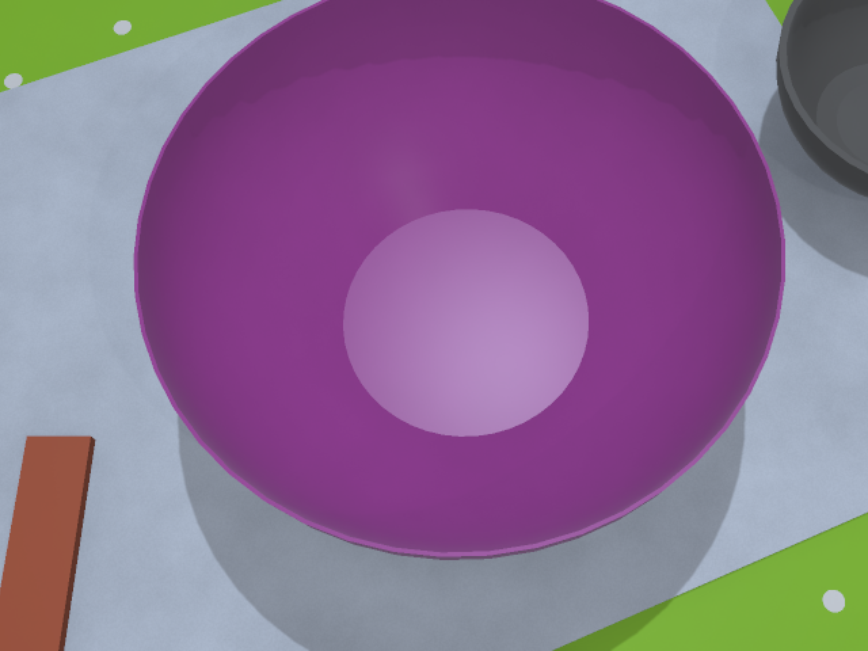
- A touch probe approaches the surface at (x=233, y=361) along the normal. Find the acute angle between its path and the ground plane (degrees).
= 42
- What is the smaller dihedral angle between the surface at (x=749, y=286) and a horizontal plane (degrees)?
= 66
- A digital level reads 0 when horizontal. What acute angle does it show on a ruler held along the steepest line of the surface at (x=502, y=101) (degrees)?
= 46
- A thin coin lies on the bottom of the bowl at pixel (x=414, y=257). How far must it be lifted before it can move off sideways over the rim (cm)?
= 7.6
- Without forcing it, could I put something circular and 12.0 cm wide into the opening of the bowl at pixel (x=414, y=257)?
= yes
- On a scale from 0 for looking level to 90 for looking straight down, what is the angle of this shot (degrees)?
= 68
